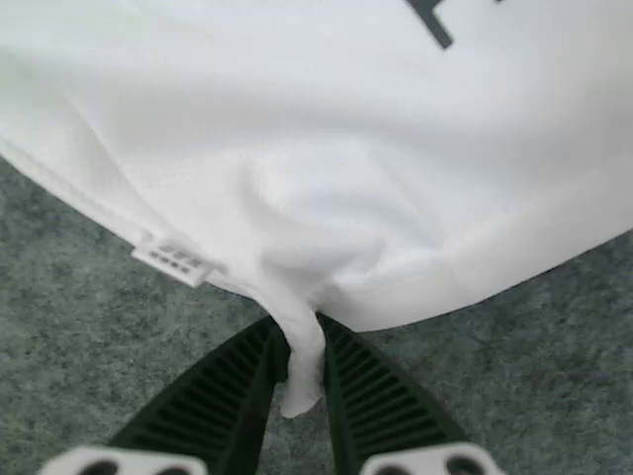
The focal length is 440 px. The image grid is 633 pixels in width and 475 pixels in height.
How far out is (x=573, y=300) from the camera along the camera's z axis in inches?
4.71

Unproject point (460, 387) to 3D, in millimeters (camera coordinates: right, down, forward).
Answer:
(39, 43, 130)

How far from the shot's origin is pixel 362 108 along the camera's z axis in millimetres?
93

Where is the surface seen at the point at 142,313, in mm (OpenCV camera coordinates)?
(-48, 20, 117)

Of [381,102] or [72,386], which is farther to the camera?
[72,386]

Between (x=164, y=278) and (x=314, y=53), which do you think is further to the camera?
(x=164, y=278)

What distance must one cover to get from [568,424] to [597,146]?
0.088 m

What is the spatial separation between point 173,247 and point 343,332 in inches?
1.80

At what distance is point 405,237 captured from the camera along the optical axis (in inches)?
4.17

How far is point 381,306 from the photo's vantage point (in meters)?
0.112

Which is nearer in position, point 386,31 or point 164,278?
point 386,31

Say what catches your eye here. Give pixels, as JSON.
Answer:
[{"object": "small sewn label", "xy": [173, 259]}]

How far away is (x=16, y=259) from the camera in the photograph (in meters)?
0.109

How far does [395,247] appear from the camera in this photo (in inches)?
4.21

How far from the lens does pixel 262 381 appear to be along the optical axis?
10.1cm

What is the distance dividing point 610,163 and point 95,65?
11.2cm

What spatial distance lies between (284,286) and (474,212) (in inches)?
1.91

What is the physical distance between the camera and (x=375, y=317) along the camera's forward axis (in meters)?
0.114
